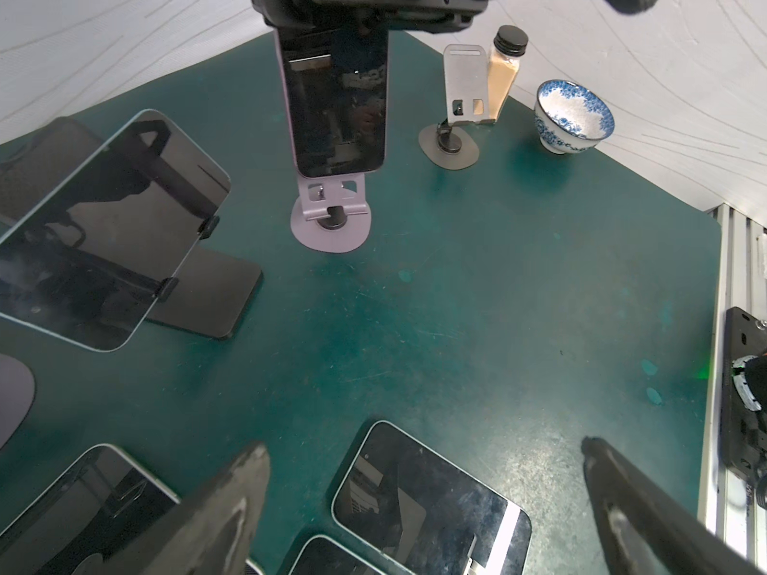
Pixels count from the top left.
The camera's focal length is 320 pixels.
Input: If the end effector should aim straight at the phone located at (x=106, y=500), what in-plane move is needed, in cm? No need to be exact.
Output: 20 left / 12 down
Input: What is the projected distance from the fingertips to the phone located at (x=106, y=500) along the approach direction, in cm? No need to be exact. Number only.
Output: 7
